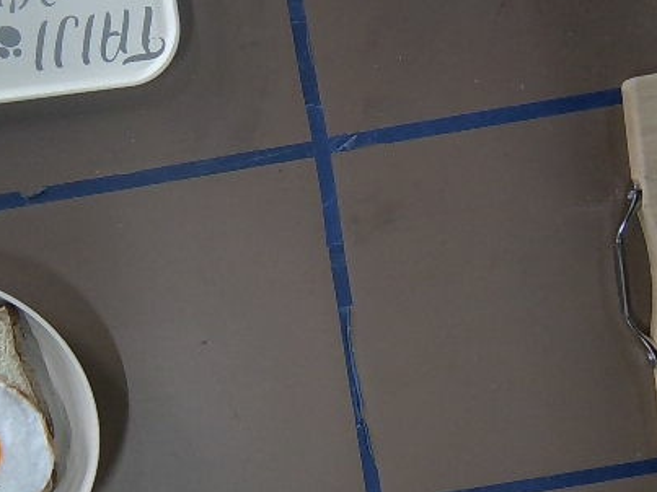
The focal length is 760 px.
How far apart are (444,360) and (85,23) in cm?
30.5

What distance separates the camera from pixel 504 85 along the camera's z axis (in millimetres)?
477

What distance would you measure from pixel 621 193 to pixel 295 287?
8.38 inches

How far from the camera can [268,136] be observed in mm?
474

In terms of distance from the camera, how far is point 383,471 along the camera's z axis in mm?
488

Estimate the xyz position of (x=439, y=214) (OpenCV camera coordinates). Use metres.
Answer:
(0.069, -0.020, 0.480)

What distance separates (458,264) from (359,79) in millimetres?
131

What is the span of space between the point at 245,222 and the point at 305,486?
0.577 feet

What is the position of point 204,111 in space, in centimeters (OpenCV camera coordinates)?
(-7.7, -8.3, 47.2)

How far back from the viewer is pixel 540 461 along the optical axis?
1.608 ft

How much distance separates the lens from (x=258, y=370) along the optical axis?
48.1 centimetres

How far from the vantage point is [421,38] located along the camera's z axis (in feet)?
1.55

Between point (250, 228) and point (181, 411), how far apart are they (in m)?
0.13

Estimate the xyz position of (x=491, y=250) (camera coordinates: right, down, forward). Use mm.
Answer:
(103, 3, 482)

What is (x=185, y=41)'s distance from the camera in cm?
46.9

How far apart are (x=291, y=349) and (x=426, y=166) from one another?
0.470ft

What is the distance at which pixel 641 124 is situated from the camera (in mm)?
465

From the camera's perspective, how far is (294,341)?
1.579 feet
